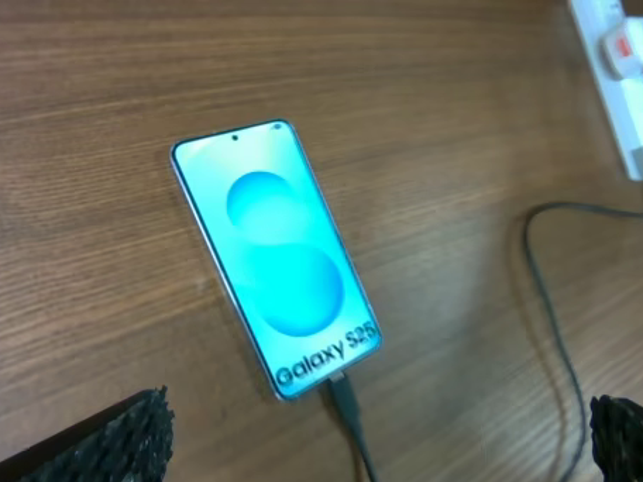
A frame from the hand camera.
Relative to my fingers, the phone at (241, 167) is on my left.
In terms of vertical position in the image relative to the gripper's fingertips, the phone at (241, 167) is further up.
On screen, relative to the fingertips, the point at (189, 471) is lower.
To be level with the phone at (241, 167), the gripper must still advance 0.170 meters.
